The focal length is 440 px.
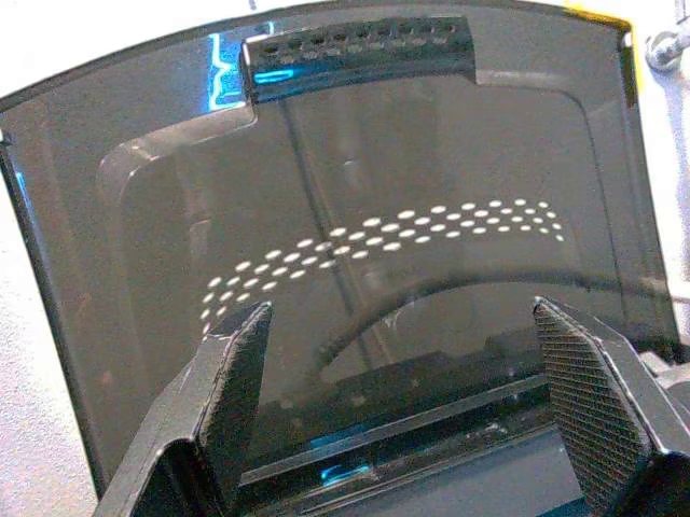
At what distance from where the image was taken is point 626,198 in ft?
1.125

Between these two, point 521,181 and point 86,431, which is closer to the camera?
point 86,431

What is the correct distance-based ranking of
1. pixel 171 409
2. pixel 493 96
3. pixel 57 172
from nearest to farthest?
pixel 171 409, pixel 57 172, pixel 493 96

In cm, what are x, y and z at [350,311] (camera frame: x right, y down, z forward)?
(0.1, 3.7, 30.1)

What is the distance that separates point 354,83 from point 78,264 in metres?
0.208

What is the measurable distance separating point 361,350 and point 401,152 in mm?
139

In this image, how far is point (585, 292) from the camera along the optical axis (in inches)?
13.36

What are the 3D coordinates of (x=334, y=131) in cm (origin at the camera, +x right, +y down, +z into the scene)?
(-0.9, -8.2, 28.6)

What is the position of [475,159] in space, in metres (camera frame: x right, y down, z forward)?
(0.090, -0.069, 0.310)

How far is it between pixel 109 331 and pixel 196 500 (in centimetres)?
23.8

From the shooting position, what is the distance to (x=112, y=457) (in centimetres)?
27.5

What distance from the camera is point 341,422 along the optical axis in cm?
30.7

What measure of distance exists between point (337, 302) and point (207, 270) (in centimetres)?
8.8

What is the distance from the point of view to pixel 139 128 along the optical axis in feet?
0.887

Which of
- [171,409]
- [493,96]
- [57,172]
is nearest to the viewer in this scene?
[171,409]

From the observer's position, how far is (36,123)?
0.864 feet

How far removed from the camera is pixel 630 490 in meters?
0.071

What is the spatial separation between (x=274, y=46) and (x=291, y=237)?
119 mm

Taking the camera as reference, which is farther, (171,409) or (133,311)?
(133,311)

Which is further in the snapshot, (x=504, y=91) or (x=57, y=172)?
(x=504, y=91)

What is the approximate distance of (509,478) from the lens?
0.299 metres

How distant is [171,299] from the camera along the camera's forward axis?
0.278m

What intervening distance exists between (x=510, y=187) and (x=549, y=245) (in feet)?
0.177
